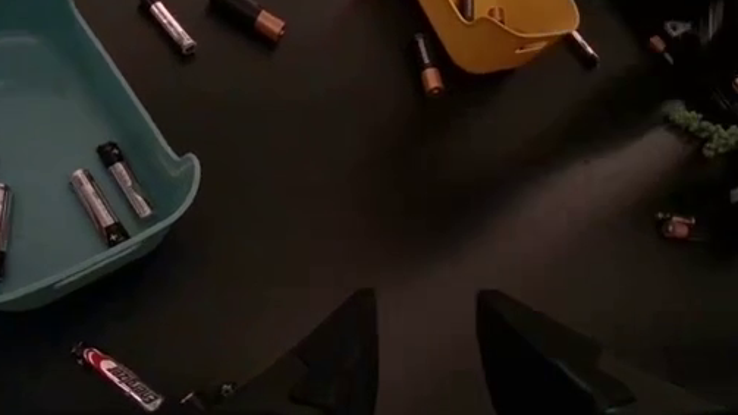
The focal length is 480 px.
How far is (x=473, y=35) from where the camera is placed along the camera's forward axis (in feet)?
1.135

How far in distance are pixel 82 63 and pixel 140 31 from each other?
0.173ft

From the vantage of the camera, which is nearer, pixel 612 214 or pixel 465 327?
pixel 465 327

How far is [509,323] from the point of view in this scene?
0.084 metres

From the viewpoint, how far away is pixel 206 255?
0.815 feet

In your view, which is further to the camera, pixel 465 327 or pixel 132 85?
pixel 465 327

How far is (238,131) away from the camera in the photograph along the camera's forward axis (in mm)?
284

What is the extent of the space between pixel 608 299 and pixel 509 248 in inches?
3.74

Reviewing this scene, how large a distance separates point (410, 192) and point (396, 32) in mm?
137

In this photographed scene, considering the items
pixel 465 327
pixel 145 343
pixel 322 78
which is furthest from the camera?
pixel 322 78

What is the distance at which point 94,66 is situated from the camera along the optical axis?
235 millimetres

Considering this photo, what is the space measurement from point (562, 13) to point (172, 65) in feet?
0.968

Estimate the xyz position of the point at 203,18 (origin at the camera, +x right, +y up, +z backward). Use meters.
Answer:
(-0.104, 0.118, -0.305)

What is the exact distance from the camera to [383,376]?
261mm

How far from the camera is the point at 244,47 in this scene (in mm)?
309

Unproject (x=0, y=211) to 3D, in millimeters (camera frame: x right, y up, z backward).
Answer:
(-161, -2, -211)

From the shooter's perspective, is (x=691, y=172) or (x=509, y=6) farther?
(x=691, y=172)

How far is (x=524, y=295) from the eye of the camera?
12.70 inches

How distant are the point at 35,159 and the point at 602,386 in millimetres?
259

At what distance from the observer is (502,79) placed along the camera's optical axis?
40.2 cm

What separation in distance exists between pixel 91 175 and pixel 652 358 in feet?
1.288

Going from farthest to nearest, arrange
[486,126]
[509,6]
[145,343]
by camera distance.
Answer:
[509,6] > [486,126] > [145,343]

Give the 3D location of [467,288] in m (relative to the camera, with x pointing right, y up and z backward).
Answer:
(0.064, -0.053, -0.306)
